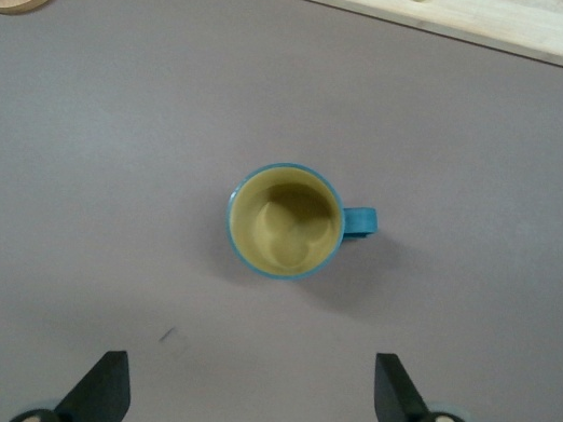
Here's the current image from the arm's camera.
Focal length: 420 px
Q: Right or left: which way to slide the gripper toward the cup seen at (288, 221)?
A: right
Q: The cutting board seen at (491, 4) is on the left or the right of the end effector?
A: right
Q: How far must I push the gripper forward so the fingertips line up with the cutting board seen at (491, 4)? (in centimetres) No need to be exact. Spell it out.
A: twenty-three centimetres
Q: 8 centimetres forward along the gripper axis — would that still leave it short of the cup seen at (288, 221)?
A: yep
